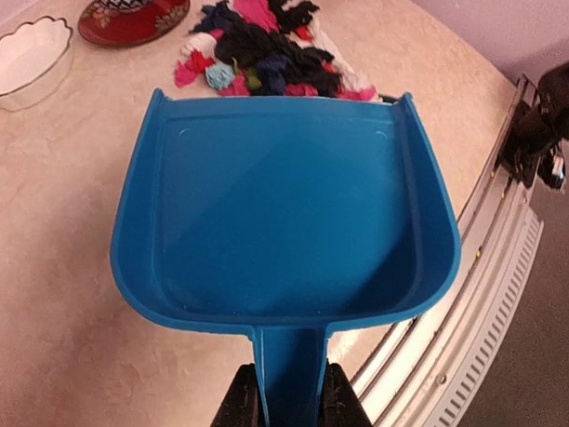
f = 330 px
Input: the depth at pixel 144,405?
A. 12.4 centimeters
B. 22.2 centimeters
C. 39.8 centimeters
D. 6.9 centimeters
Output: B. 22.2 centimeters
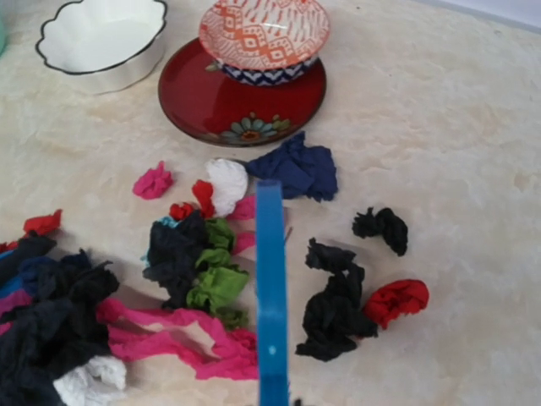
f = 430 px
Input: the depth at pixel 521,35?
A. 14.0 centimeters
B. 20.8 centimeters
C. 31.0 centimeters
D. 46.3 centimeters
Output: D. 46.3 centimeters
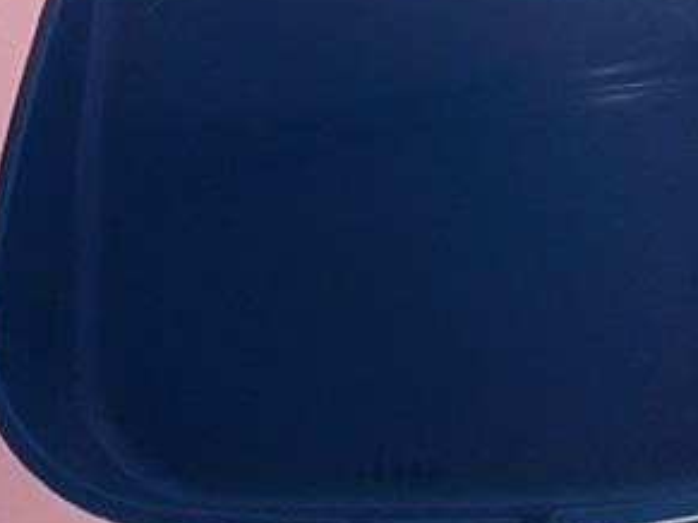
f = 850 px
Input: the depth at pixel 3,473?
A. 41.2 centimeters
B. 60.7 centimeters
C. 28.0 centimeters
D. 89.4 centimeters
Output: D. 89.4 centimeters
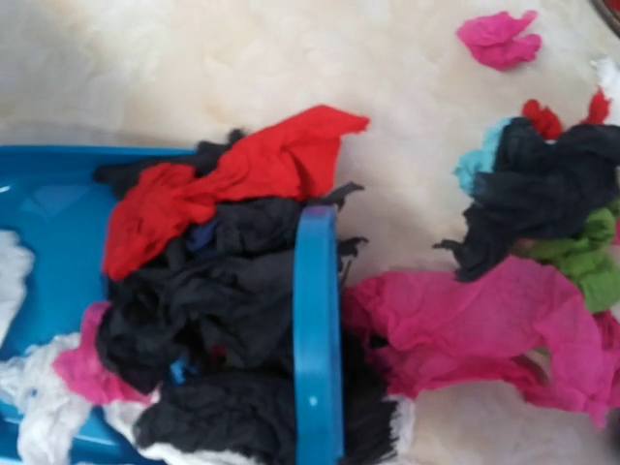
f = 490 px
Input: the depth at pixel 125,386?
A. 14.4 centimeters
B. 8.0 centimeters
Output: A. 14.4 centimeters
